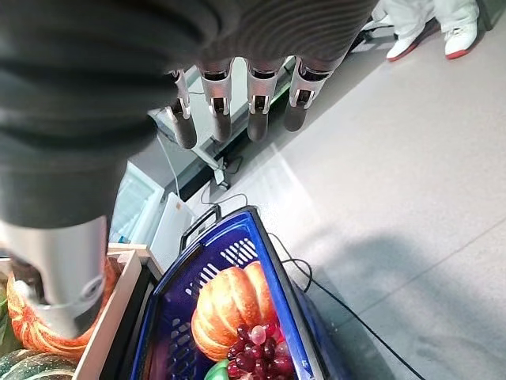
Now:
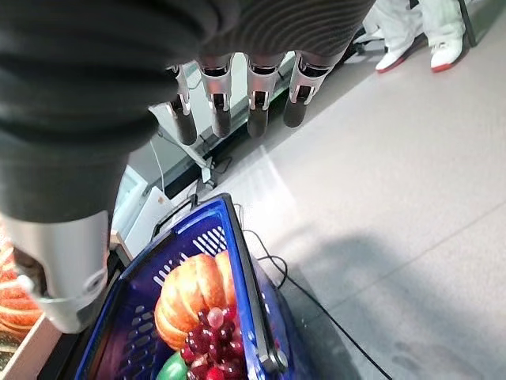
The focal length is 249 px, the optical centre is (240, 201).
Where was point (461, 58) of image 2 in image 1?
[477, 43]
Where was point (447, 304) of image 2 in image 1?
[480, 305]
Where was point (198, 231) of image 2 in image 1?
[225, 243]
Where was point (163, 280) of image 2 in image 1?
[196, 293]
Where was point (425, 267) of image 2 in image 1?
[455, 268]
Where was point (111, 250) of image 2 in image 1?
[142, 264]
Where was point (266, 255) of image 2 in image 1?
[289, 258]
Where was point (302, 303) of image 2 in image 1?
[330, 307]
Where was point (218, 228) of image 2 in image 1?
[245, 240]
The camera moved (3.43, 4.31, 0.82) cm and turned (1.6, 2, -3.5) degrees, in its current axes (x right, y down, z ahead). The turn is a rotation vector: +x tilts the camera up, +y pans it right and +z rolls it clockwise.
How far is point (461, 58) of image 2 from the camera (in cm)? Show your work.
Match in image 1: (477, 43)
Lens distortion: small
Without the rotation = (477, 43) rotated by (-1.6, -2, 3.5) degrees = (466, 71)
Parallax in y = 71 - 58 = 13 px
Pixels from centre = 71 - 201 = -130 px
Depth = (focal length * move down - pixels from centre * move ahead) / parallax = (249 * 4.31 - (-130) * 0.82) / 13 = (1073.19 - (-106.6)) / 13 = 1179.79 / 13 = 90.8 cm
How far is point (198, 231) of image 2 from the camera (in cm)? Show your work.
Match in image 1: (225, 243)
Lens distortion: small
Without the rotation = (225, 243) rotated by (-1.6, -2, 3.5) degrees = (213, 249)
Parallax in y = 249 - 231 = 18 px
Pixels from centre = 249 - 201 = 48 px
Depth = (focal length * move down - pixels from centre * move ahead) / parallax = (249 * 4.31 - 48 * 0.82) / 18 = (1073.19 - 39.36) / 18 = 1033.83 / 18 = 57.4 cm
